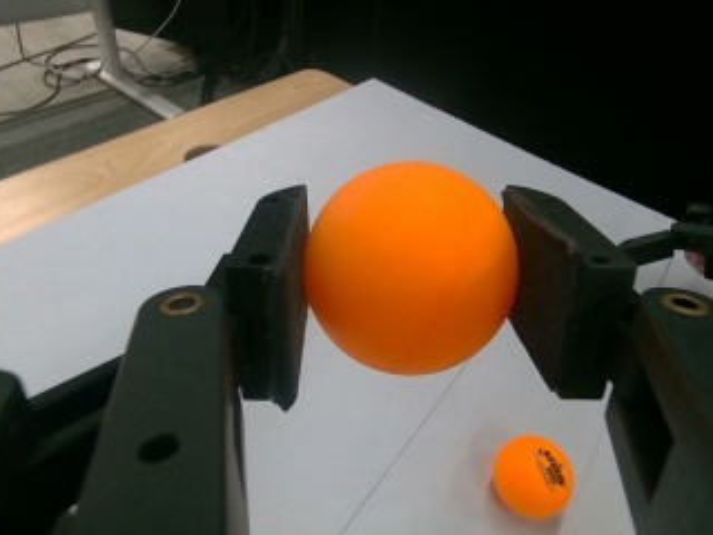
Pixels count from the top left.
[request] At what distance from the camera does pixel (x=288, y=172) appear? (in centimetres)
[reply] 45.5 cm
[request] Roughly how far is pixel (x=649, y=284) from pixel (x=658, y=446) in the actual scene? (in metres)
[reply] 0.392 m
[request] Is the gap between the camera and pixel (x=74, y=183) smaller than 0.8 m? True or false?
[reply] true
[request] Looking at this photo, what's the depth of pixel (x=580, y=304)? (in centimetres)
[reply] 8.1 cm
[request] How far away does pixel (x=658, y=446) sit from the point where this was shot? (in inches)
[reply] 2.8 in
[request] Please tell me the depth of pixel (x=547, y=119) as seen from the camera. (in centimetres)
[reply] 122.4 cm
